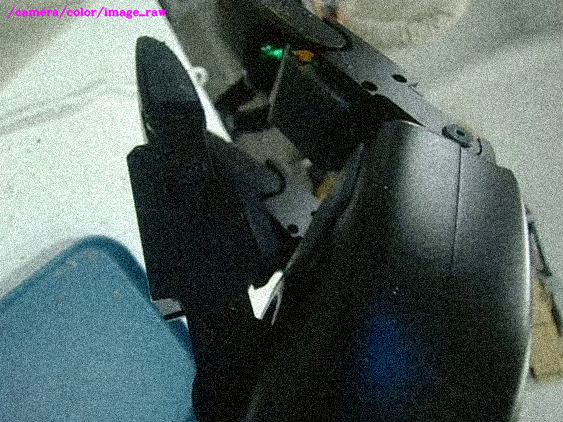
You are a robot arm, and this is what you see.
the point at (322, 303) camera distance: 6.3 centimetres
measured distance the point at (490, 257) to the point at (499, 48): 336.8 centimetres
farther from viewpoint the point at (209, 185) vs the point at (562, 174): The point at (562, 174)
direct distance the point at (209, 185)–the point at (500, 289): 6.0 centimetres
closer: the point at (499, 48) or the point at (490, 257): The point at (490, 257)
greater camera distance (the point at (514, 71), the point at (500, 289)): The point at (514, 71)
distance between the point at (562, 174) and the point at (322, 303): 338.9 centimetres
